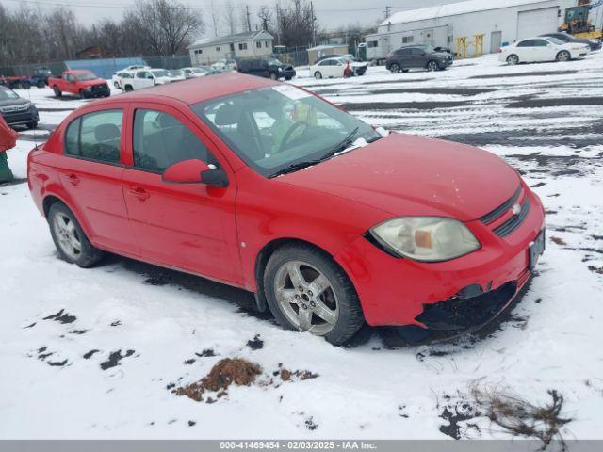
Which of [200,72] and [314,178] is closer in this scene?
[314,178]

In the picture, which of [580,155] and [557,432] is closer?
[557,432]

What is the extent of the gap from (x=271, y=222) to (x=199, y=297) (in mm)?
1388

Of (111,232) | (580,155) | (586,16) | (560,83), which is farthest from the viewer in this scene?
(586,16)

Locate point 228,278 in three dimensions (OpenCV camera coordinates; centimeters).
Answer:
(-55, 39, 368)

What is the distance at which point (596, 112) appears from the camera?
1038 centimetres

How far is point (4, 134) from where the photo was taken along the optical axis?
846 cm

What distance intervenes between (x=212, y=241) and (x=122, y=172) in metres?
1.14

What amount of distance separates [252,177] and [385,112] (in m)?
11.1

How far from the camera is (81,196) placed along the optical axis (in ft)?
15.1

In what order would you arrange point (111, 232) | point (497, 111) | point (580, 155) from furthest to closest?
point (497, 111)
point (580, 155)
point (111, 232)

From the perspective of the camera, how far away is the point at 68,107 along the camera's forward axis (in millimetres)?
23891

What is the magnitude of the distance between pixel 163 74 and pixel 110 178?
31975mm

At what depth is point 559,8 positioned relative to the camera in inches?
1766

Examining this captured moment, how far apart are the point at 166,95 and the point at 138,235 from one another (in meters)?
1.20

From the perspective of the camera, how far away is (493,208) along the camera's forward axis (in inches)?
120

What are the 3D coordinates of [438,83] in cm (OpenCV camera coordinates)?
(589, -613, 2106)

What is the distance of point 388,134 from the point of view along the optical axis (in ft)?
14.4

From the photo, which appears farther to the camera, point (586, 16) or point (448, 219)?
point (586, 16)

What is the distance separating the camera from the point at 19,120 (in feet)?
53.0

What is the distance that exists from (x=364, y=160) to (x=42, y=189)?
347 centimetres

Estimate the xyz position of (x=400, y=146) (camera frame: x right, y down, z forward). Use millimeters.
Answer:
(791, -633, 3902)

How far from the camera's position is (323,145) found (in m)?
3.84
